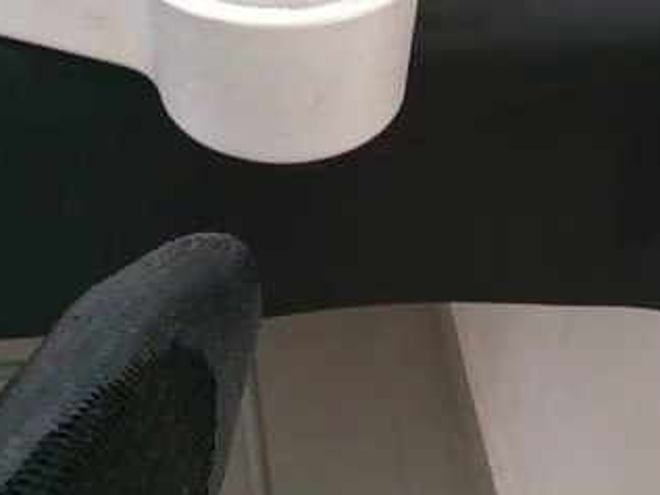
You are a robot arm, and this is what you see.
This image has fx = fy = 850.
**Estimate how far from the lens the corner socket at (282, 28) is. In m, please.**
0.179 m or so.

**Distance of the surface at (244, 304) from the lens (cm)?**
Somewhere near 9.5 cm.

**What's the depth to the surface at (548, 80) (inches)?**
The camera is 10.2 in from the surface at (548, 80).

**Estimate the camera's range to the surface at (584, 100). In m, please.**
Estimated at 0.268 m.

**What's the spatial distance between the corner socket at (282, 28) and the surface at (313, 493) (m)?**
About 0.790 m apart.

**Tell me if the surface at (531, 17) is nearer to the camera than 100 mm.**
No.

